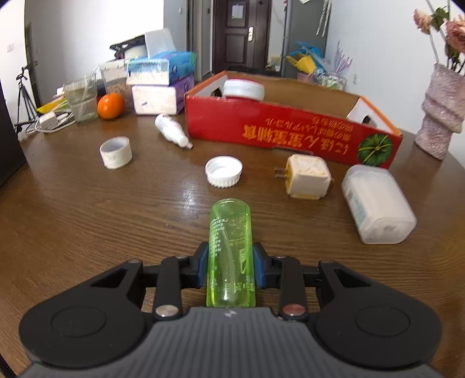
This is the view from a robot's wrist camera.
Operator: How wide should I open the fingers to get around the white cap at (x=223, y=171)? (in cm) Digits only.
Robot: 4
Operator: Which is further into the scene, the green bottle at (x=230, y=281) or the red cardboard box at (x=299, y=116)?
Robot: red cardboard box
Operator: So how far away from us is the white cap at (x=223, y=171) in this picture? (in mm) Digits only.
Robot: 250
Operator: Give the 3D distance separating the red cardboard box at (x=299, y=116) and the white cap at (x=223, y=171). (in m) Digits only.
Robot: 0.13
